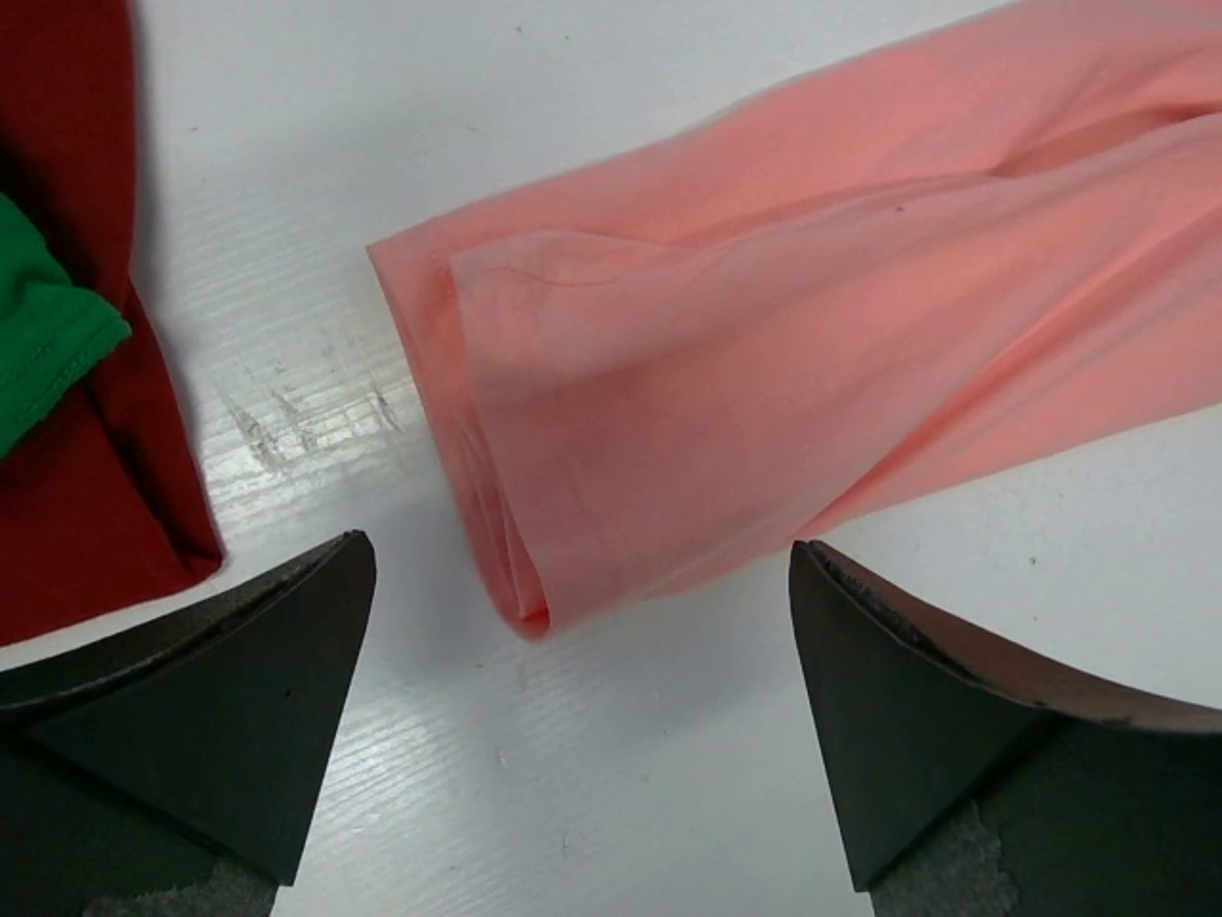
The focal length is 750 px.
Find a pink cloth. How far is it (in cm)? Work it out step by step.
Pixel: (927, 272)
Endpoints: (782, 88), (923, 494)
Size in pixels = sqrt((923 - 782)^2 + (494 - 88)^2) = 430 px
Actual size: about 14.8 cm
Depth = focal length * actual size / size in pixels = 750 * 14.8 / 430 = 25.8 cm
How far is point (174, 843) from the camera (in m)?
0.083
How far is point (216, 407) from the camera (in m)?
0.224
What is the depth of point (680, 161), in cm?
24.5
